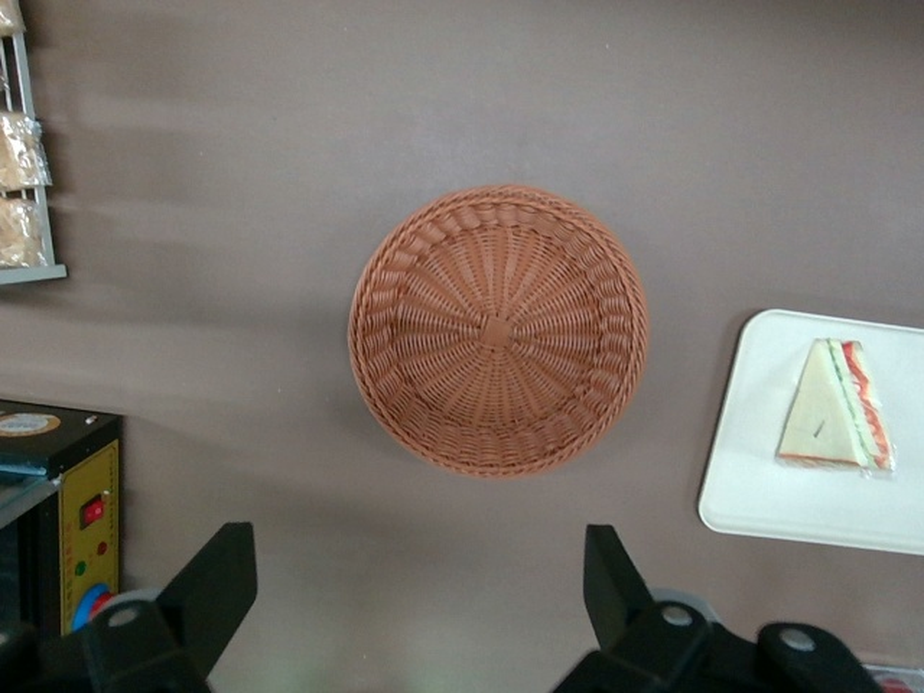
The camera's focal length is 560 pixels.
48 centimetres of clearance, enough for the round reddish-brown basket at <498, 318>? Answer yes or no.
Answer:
yes
